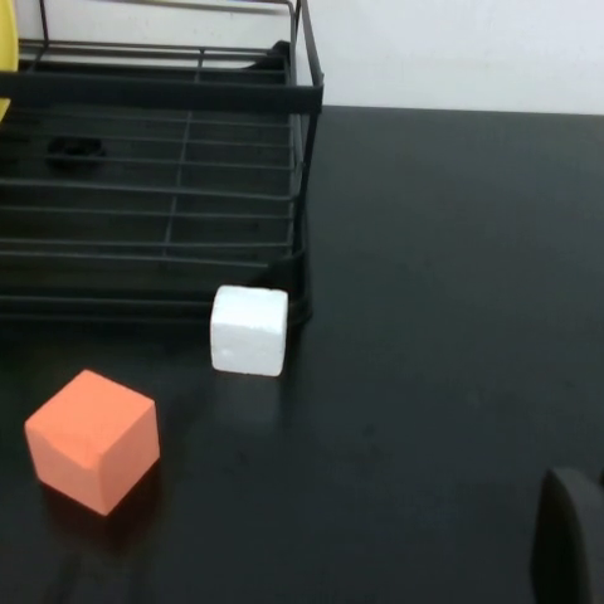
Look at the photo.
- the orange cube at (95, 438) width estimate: 1.7 inches.
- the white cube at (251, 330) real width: 1.3 inches.
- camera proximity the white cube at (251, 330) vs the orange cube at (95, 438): The orange cube.
